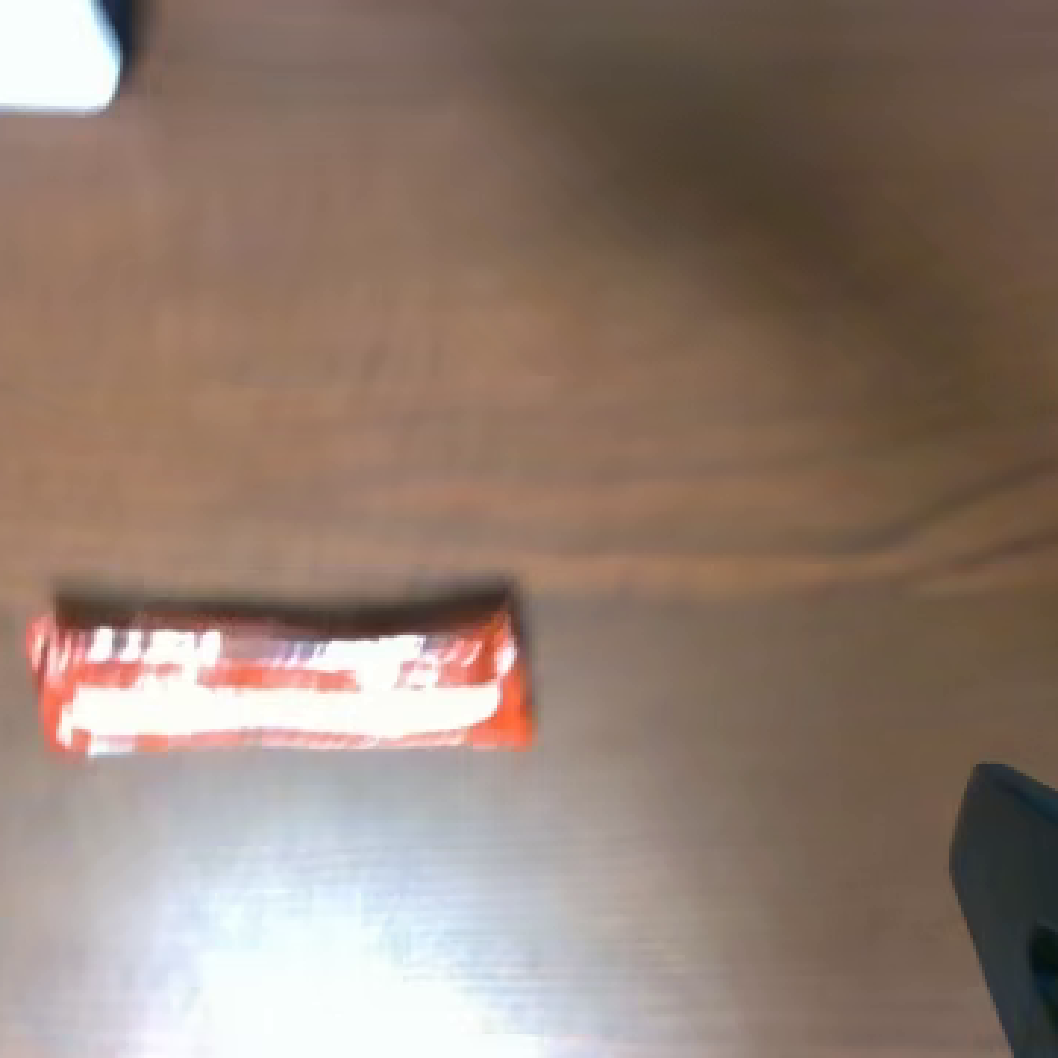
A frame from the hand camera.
distance camera to the shiny orange-red wrapper at (x=160, y=680) (inches)	13.3
the shiny orange-red wrapper at (x=160, y=680) major axis length (inches)	6.8
breadth of the shiny orange-red wrapper at (x=160, y=680) (inches)	1.8
